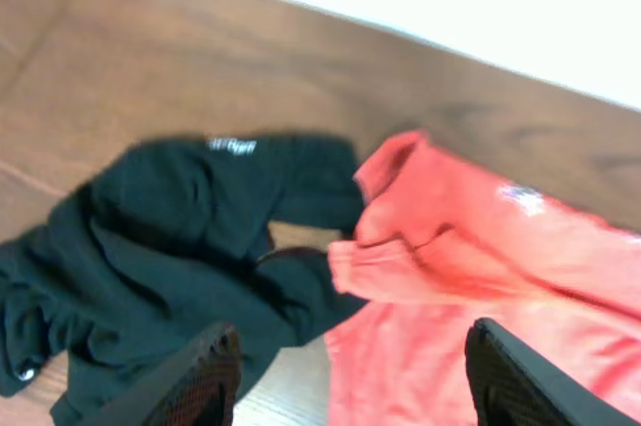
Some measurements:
[INFO] the dark garment at <138, 267> lateral offset from jaws (millimeters): 203 left
[INFO] measured depth of the dark garment at <138, 267> (millimeters): 400
